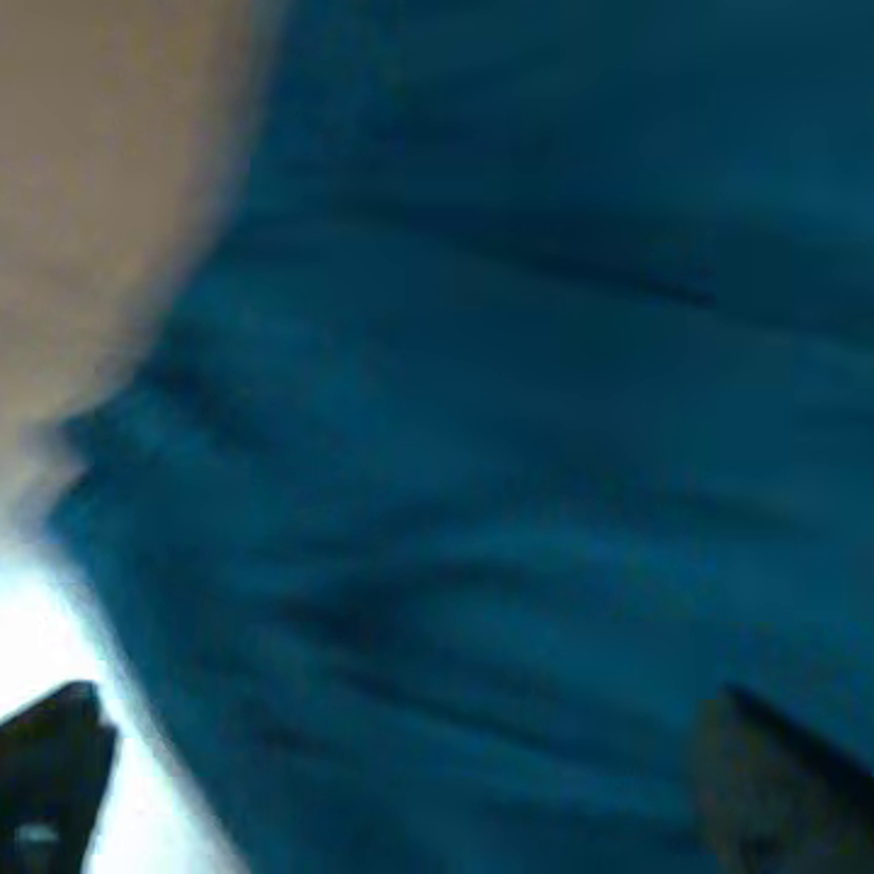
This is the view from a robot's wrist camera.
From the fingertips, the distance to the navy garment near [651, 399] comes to 12.2 cm.
